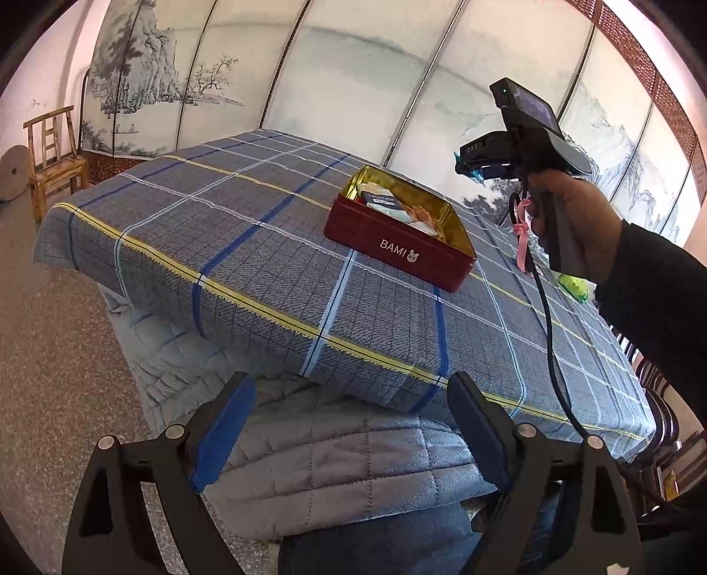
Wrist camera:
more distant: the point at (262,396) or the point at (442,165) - The point at (442,165)
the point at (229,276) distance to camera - 200 mm
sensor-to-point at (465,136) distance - 769 mm
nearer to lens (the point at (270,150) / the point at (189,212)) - The point at (189,212)
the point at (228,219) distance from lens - 259 mm
